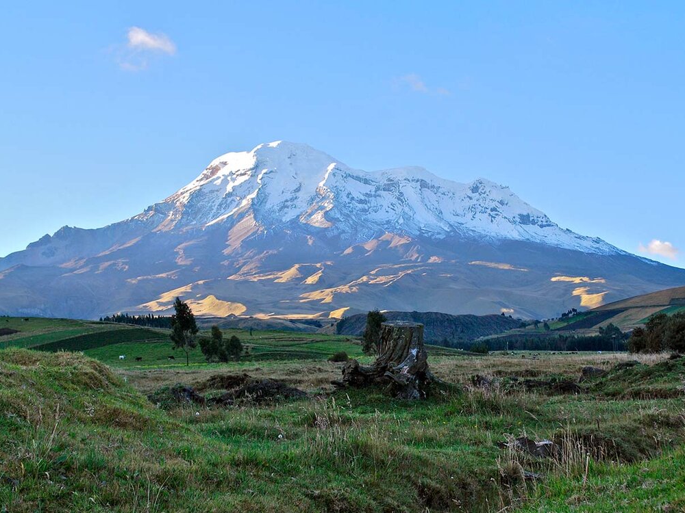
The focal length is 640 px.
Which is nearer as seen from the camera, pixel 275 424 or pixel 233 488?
pixel 233 488

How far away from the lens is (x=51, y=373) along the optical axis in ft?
49.1

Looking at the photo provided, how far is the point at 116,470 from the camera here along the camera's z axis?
9.58 meters

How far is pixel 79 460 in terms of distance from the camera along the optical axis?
9552 millimetres

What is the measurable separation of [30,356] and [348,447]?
11221 millimetres

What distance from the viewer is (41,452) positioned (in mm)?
9452

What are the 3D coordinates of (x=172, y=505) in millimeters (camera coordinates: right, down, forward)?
(-2366, 3477, 9007)

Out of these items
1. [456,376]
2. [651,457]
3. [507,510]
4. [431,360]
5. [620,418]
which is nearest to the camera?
[507,510]

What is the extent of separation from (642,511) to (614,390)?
621 inches

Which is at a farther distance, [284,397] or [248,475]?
[284,397]

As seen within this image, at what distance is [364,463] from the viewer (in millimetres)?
11883

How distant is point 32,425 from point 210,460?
9.72 feet

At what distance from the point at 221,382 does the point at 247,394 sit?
20.4ft

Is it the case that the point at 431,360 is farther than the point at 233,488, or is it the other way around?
the point at 431,360

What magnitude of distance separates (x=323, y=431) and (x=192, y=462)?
3896mm

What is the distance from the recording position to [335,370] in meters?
39.4

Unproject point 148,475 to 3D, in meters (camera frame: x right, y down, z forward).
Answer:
(-2.84, 3.21, 9.50)

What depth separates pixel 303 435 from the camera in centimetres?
1487

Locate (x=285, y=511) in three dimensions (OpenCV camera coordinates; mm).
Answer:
(-846, 3799, 9571)

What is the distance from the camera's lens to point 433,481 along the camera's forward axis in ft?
38.9

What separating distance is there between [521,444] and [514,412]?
13.4 ft

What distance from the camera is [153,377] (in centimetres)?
3926

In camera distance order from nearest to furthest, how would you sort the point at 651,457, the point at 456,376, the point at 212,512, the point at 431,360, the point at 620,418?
1. the point at 212,512
2. the point at 651,457
3. the point at 620,418
4. the point at 456,376
5. the point at 431,360
